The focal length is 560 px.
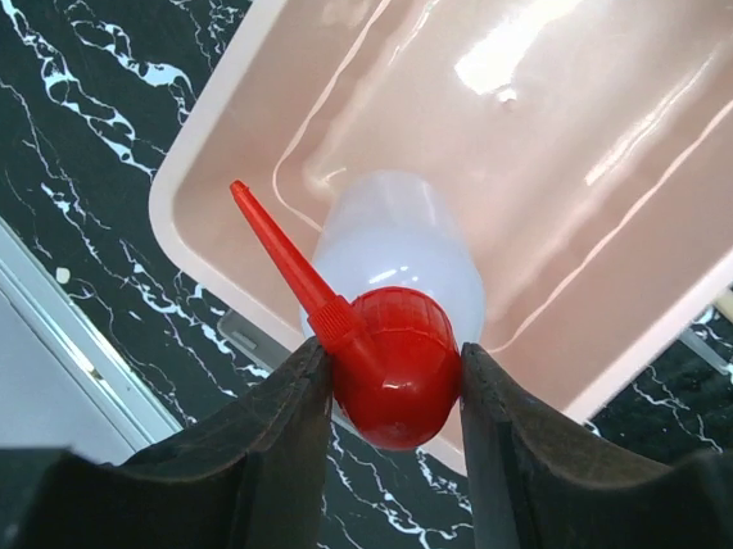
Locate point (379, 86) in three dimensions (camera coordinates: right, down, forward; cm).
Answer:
(0.9, -11.9, 35.4)

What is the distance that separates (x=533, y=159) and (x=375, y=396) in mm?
263

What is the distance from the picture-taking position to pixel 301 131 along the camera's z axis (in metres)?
0.343

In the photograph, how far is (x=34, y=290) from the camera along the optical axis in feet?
1.579

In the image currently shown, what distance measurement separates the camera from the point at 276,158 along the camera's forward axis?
1.118ft

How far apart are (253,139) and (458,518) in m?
0.332

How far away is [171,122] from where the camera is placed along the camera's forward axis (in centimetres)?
39.0

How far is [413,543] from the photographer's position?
454 millimetres

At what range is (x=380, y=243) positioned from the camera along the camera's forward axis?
19.2cm

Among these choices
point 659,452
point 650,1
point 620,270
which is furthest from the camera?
point 659,452

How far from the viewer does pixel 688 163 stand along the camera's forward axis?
29.4cm

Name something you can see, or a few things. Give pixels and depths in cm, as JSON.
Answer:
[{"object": "small white squeeze bottle", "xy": [397, 246], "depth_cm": 19.0}]

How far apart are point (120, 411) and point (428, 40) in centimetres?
40.2

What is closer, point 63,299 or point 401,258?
point 401,258

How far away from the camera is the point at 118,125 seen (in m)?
0.398

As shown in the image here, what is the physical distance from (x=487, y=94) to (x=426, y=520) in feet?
1.081

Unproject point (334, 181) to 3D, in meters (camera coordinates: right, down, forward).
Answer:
(-0.021, -0.062, 0.378)

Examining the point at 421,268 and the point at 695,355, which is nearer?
the point at 421,268
